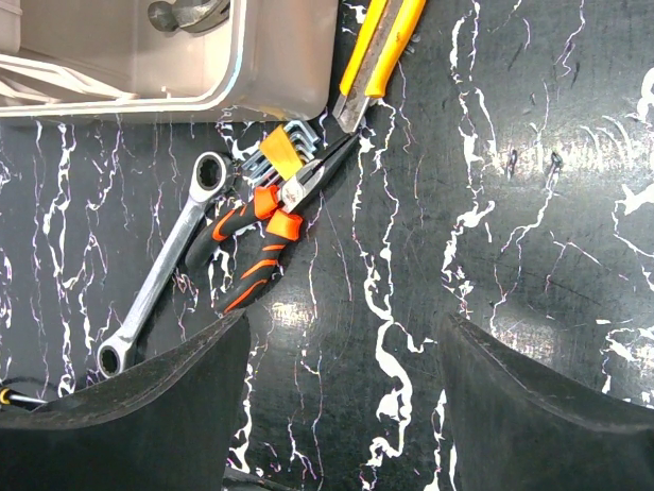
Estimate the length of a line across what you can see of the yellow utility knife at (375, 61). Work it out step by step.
Real size ≈ 2.6 cm
Opposite edges: (353, 53), (393, 69)
Size in the image = √((393 − 353)² + (69 − 53)²) = 43 px
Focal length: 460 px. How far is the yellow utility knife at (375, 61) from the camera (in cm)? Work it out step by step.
Depth = focal length × real size ÷ size in the image = 460 × 2.6 ÷ 43 = 27.8 cm
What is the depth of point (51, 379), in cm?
46.8
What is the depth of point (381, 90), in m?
0.271
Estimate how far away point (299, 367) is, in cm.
32.5
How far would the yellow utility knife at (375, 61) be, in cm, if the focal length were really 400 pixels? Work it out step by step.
Depth = focal length × real size ÷ size in the image = 400 × 2.6 ÷ 43 = 24.2 cm
